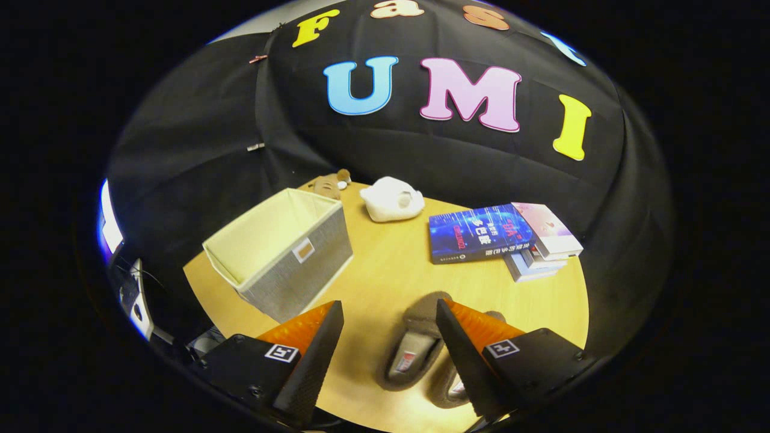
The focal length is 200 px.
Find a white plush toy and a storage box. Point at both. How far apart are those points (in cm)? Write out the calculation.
White plush toy: at (394, 202), depth ≈ 54.2 cm
Storage box: at (279, 253), depth ≈ 26.0 cm
Gap across the image ≈ 21.4 cm
Depth gap = 54.2 - 26.0 = 28.2 cm
Total distance = sqrt(gap across the image^2 + depth gap^2) = sqrt(21.4^2 + 28.2^2) = 35.4 cm
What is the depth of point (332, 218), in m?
0.362
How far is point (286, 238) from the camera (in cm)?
46.9
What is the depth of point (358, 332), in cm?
31.6
